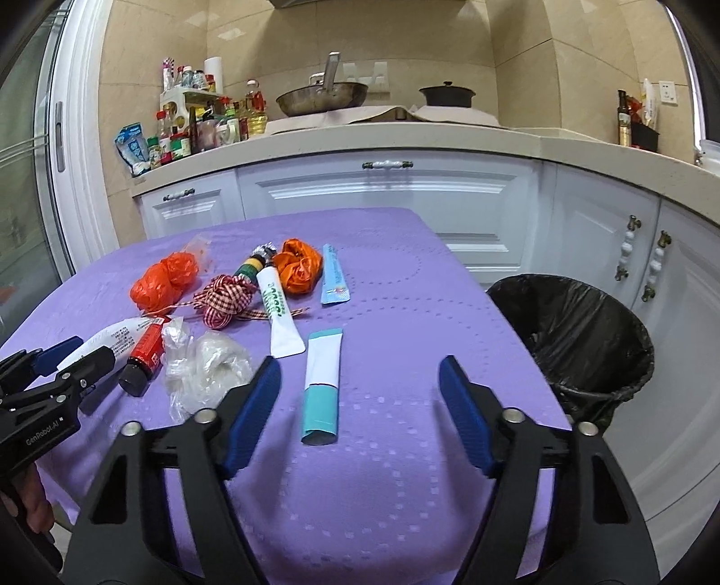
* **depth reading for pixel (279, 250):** 338 millimetres
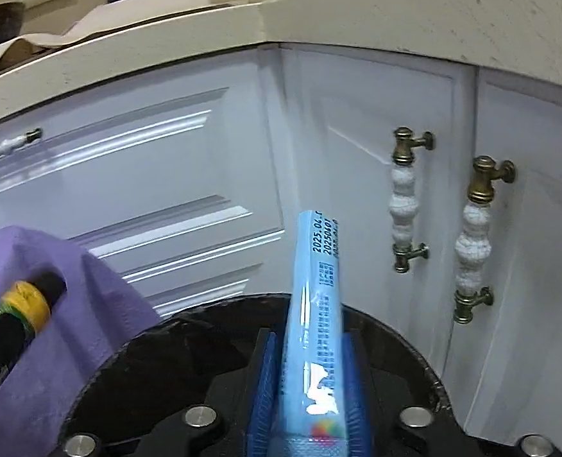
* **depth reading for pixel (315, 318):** 118 millimetres
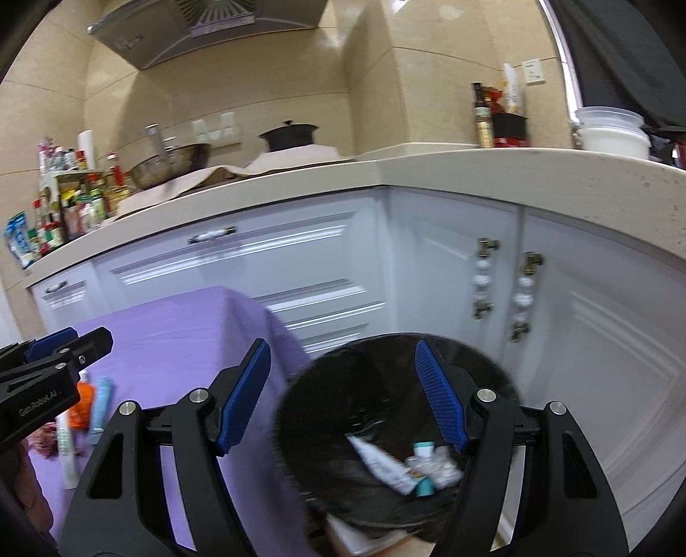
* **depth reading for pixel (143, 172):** 596 millimetres
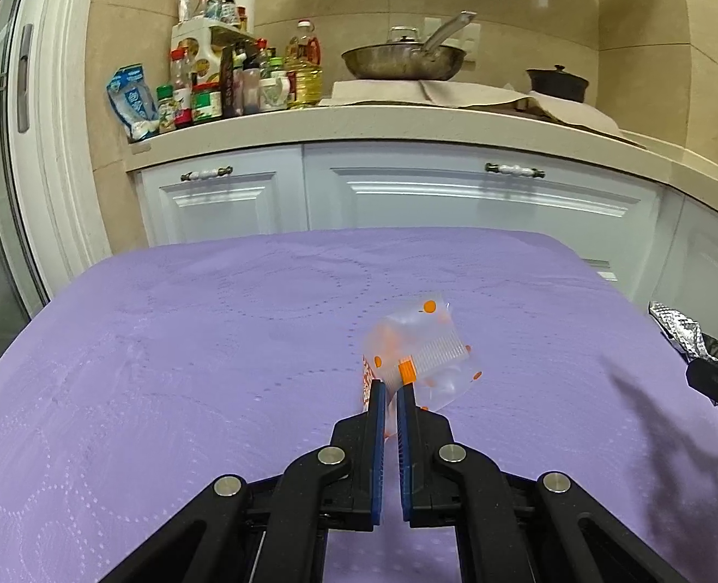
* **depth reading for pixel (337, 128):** 534 millimetres
